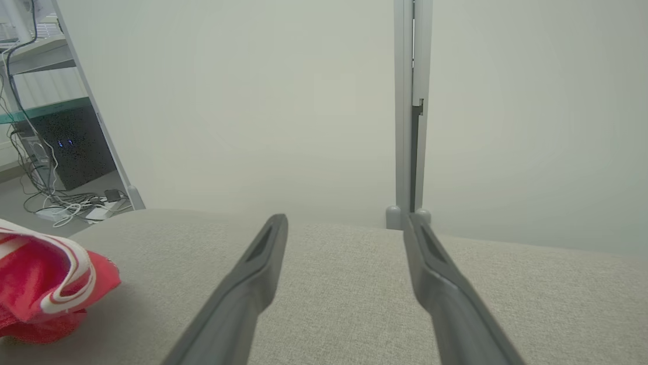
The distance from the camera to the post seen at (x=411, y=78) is 603 mm.
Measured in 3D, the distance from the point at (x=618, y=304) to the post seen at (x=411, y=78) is 499 mm.
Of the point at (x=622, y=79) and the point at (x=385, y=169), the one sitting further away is the point at (x=385, y=169).
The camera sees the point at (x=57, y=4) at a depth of 864 mm.
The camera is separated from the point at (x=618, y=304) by 246 mm.
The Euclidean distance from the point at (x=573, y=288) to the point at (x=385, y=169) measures 465 mm.
